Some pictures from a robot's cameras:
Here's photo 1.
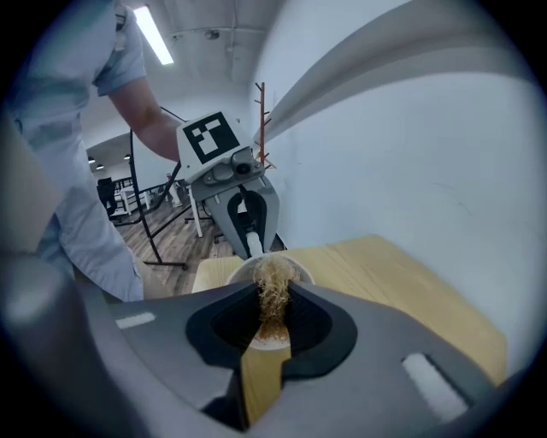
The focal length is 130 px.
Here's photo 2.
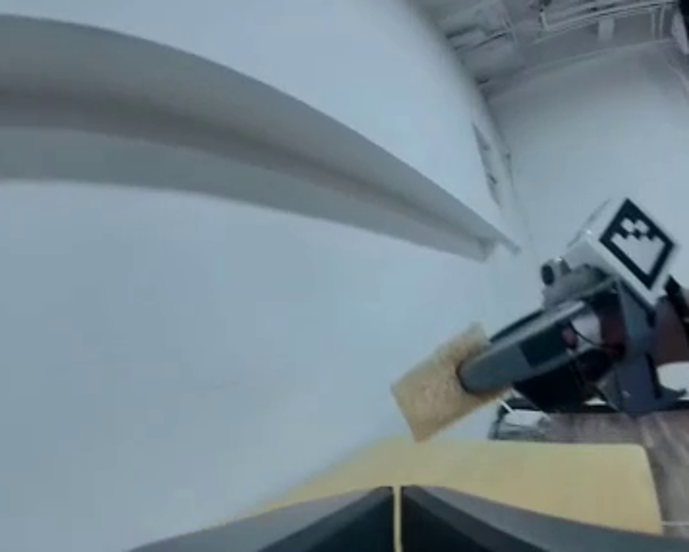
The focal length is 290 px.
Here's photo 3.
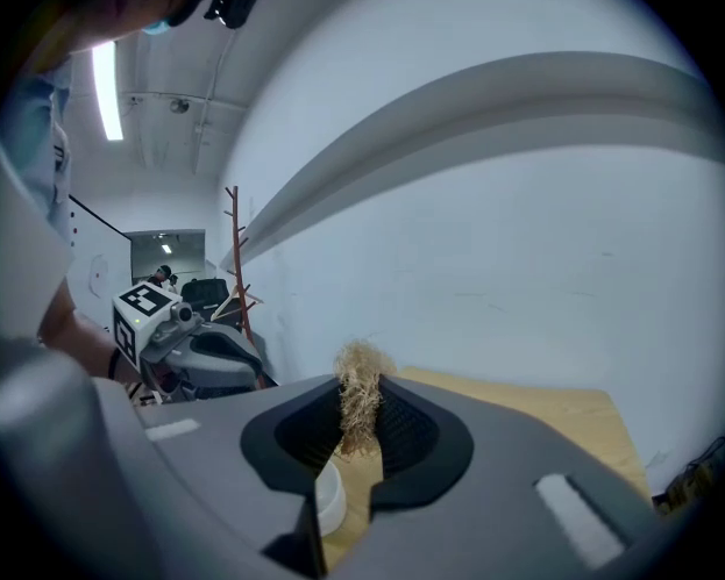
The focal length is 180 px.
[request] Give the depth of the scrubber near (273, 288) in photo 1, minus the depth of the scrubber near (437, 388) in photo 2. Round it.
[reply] -4 inches
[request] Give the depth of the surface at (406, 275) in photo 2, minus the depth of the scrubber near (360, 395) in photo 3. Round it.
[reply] 36 inches
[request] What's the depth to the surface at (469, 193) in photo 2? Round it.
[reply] 50 inches
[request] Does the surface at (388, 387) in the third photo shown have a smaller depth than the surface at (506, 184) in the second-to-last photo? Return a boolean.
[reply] true
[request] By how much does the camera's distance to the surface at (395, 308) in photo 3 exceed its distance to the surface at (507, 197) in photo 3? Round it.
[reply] 10 inches
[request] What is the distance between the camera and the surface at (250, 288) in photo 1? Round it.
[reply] 3 inches
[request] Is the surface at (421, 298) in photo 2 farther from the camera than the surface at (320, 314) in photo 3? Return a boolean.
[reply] true
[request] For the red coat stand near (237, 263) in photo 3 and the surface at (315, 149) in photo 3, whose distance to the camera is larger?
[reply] the red coat stand near (237, 263) in photo 3
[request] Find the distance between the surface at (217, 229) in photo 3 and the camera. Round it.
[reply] 82 inches
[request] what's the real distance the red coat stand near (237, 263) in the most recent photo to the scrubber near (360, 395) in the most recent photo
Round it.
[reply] 44 inches
